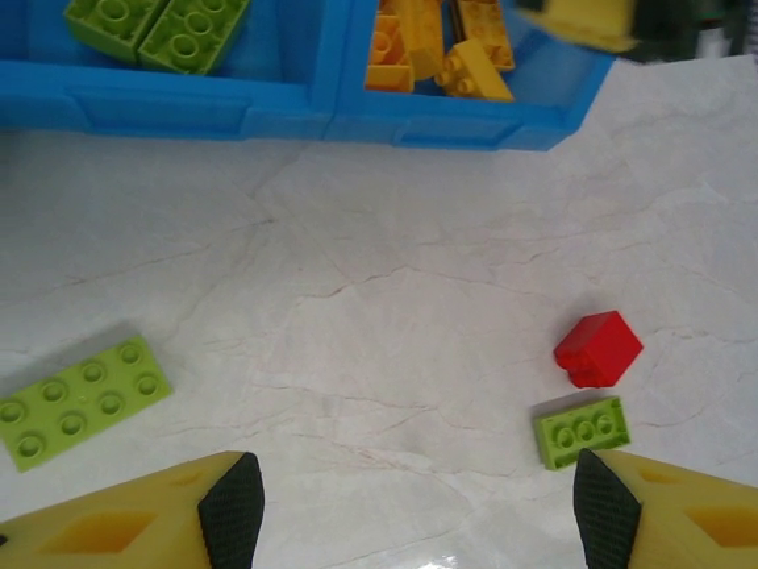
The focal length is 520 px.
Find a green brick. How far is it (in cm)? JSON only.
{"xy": [54, 414], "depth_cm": 21.8}
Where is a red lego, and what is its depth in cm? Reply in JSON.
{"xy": [598, 351], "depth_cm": 31.7}
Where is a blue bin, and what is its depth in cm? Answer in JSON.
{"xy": [317, 4], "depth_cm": 22.7}
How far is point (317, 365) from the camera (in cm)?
28.3
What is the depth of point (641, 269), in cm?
38.7
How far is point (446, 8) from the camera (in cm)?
35.2
